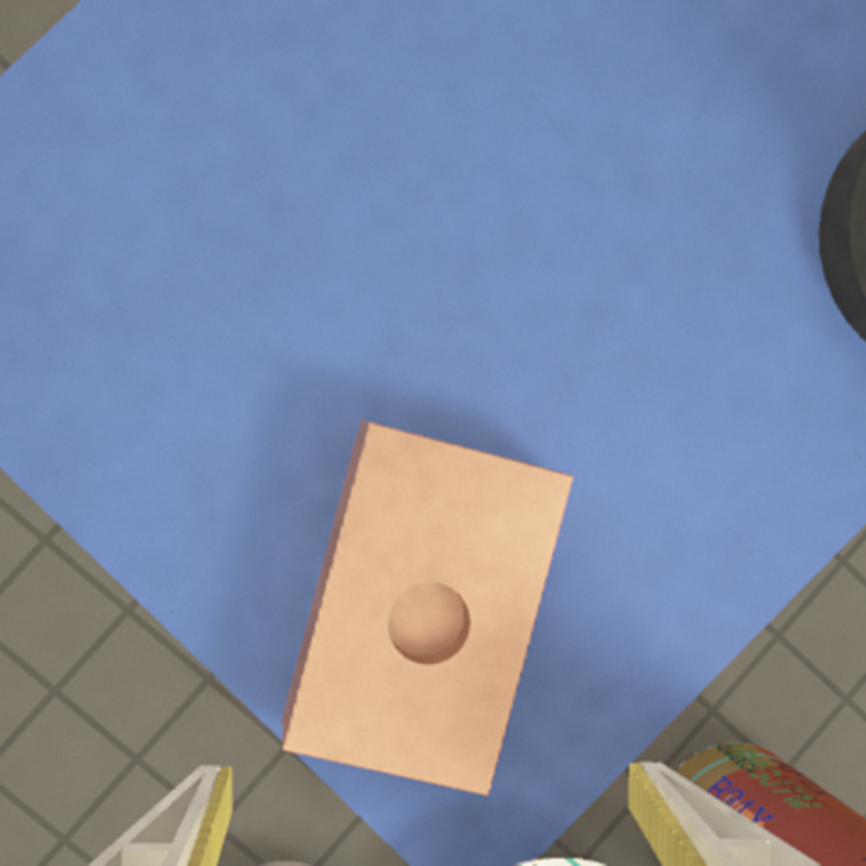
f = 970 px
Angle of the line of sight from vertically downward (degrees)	10°
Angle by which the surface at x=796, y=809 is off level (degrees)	90°
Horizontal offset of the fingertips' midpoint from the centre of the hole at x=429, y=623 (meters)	0.022 metres
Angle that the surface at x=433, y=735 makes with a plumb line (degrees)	90°
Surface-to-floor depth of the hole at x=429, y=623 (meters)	0.009 metres
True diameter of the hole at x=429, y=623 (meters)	0.024 metres
